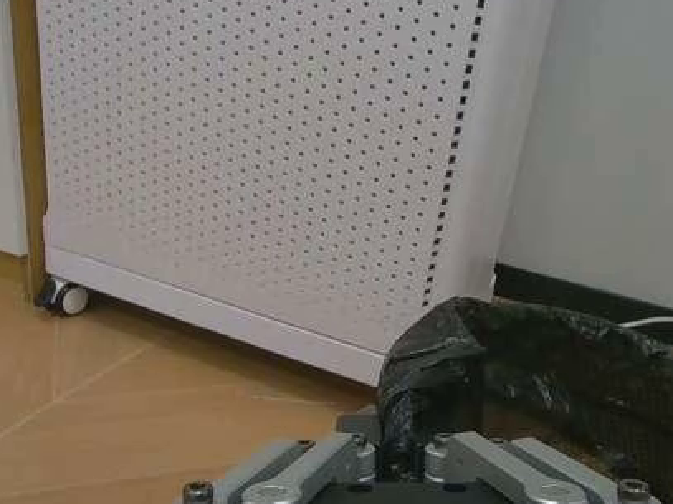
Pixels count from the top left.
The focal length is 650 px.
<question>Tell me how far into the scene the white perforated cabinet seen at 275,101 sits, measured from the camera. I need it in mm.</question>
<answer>670mm.</answer>
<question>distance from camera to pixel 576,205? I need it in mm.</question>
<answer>1040mm.</answer>
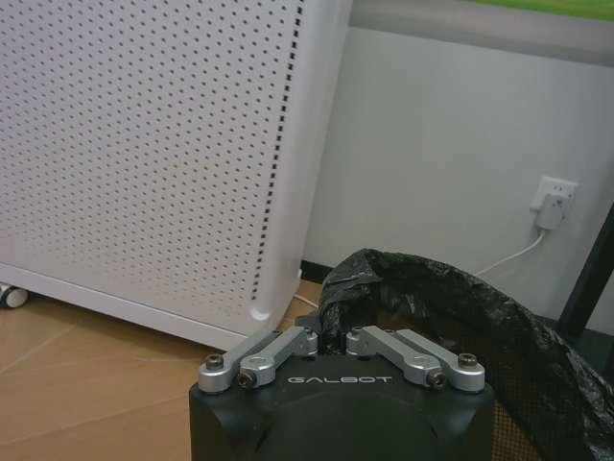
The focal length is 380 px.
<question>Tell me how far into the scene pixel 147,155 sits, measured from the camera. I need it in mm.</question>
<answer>587mm.</answer>
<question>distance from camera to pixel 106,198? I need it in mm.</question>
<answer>624mm.</answer>
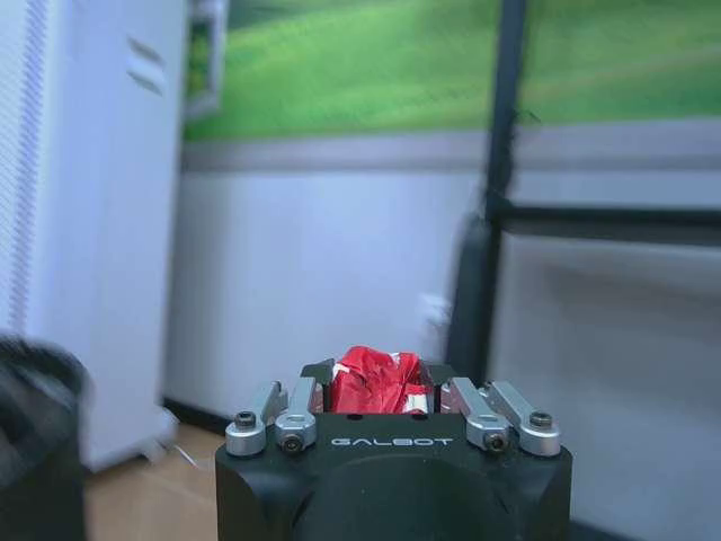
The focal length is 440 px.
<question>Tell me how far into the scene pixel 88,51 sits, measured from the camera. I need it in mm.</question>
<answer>750mm.</answer>
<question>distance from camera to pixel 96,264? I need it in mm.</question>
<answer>805mm.</answer>
